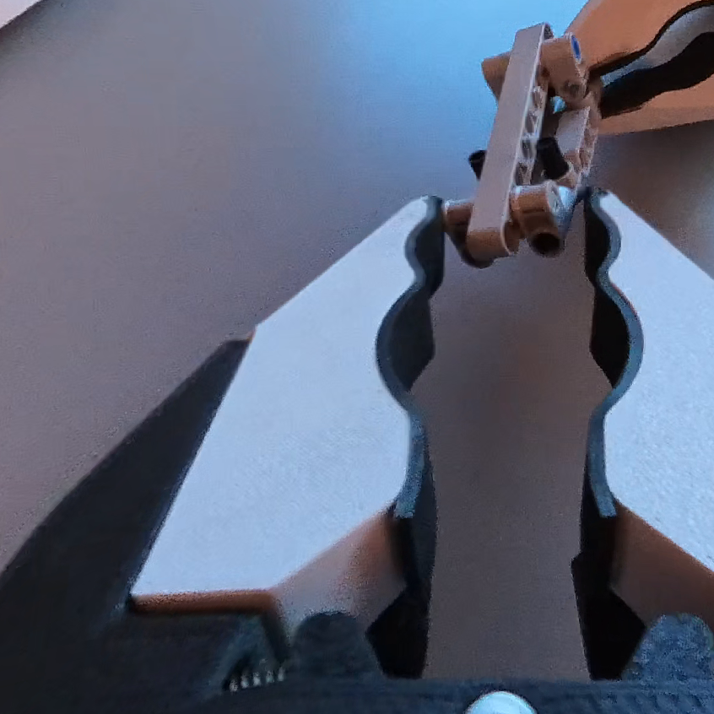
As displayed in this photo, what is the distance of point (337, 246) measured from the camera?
19.5cm

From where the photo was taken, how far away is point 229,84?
21.9 cm

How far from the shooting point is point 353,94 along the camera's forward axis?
0.219 metres

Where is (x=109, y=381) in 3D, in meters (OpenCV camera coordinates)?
(-0.054, 0.003, 0.178)

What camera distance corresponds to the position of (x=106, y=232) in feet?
0.639

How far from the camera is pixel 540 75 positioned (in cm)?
14.9

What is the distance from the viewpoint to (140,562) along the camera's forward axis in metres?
0.077

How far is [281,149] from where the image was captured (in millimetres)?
208

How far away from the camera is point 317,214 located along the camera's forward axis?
0.655ft

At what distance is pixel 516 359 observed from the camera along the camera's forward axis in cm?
18.2
